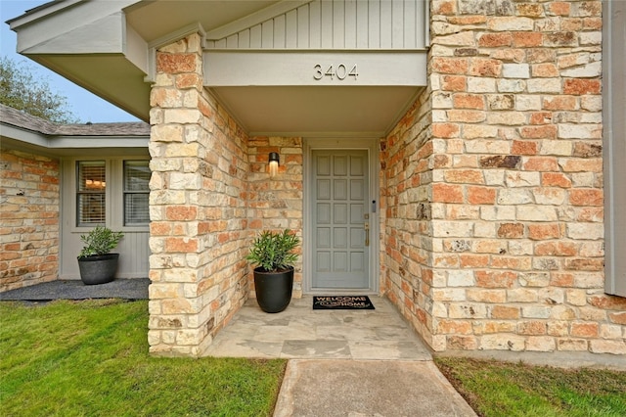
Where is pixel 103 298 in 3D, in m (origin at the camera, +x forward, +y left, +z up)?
(3.77, 3.00, -1.28)

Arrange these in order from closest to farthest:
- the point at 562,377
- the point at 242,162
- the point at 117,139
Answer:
the point at 562,377
the point at 242,162
the point at 117,139

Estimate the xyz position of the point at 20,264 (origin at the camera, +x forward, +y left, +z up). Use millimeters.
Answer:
(4242, 4713, -905)

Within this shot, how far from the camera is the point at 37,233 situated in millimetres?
4496

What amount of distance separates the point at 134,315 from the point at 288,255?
6.31ft

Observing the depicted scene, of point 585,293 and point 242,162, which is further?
point 242,162

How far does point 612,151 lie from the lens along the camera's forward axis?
2.12 m

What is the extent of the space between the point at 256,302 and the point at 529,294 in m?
2.90

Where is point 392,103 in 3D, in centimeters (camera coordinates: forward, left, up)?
(274, -83, 109)

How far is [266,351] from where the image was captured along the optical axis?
2311 mm

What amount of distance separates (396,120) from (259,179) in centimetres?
195

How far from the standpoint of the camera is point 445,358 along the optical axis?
85.9 inches

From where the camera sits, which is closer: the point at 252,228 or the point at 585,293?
the point at 585,293

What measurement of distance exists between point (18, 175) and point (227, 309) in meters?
4.35

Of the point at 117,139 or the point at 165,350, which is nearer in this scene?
the point at 165,350

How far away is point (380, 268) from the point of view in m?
3.74

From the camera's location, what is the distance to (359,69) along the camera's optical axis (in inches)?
91.5

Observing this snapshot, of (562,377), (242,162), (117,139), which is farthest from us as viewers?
(117,139)

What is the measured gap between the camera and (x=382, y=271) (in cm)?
374

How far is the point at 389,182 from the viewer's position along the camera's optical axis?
3.58 metres

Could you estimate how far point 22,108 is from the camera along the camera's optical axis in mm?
9734

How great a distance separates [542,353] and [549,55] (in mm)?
2507

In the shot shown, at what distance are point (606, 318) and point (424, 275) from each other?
1.48m
